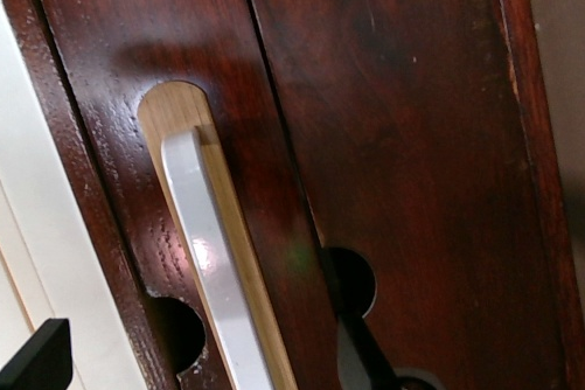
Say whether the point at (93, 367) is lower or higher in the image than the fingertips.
Lower
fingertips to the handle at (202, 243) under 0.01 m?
No
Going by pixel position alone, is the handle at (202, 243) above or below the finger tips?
Above
